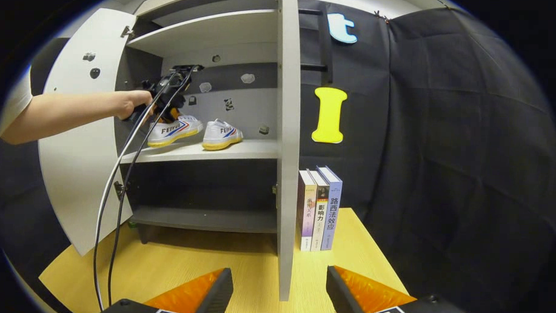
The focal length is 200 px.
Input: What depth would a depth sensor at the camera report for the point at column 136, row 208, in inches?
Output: 19.1 inches
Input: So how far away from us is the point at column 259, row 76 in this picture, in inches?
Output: 25.4 inches
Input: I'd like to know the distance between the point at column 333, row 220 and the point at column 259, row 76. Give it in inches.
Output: 23.6 inches
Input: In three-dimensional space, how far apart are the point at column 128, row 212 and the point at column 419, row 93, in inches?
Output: 50.9 inches
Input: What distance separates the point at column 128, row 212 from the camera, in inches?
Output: 16.9 inches
